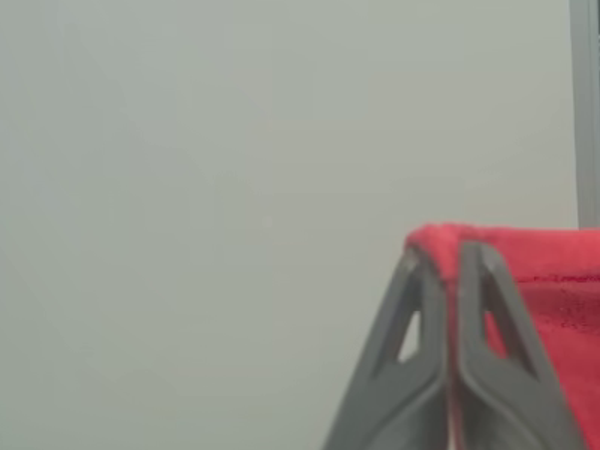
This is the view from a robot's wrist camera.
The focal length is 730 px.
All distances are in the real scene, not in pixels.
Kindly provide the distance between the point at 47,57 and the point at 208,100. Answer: 11.6 cm
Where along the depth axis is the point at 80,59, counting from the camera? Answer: 58.4 cm
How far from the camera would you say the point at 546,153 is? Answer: 64.7 cm
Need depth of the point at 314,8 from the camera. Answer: 59.5 cm
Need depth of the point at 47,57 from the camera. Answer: 58.1 cm
